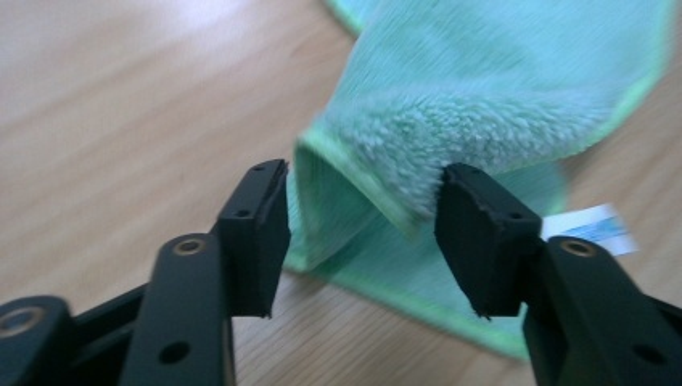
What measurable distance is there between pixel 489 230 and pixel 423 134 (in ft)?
0.122

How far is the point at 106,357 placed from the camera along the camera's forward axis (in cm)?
6.3

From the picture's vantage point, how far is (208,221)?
0.151m

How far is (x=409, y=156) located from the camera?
0.102m

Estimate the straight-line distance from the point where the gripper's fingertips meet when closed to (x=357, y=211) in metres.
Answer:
0.017

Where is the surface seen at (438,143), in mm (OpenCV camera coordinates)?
(29, -15, 104)

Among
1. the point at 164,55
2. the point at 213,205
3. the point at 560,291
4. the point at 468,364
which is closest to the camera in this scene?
the point at 560,291

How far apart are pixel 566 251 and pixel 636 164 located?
5.30 inches

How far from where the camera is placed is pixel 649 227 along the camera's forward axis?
0.152m

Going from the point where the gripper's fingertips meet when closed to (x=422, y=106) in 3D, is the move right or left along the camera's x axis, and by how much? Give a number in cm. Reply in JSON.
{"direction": "right", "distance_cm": 1.9}

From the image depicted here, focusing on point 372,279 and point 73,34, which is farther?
point 73,34

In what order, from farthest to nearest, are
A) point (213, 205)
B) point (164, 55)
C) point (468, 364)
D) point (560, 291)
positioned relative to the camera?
point (164, 55) > point (213, 205) > point (468, 364) > point (560, 291)

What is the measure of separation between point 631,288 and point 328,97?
0.145 meters

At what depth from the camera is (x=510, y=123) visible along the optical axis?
0.114m

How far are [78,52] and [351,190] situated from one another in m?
0.179

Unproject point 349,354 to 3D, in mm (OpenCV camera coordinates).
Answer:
(3, 61, 131)

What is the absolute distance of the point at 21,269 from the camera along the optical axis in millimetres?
142

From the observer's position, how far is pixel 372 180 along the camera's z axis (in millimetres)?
101

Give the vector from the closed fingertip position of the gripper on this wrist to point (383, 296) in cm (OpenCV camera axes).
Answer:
(1.2, 4.6, 3.2)

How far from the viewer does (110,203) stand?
0.153 m

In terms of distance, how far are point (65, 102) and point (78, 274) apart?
9.1 centimetres

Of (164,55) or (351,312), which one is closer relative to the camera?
(351,312)

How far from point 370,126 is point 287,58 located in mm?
108

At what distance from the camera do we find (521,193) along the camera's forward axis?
0.156m

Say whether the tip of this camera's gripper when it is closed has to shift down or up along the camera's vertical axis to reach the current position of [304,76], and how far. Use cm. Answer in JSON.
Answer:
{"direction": "up", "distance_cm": 5.6}

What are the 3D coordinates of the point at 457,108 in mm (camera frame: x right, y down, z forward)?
(36, -26, 108)

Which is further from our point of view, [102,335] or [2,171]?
[2,171]
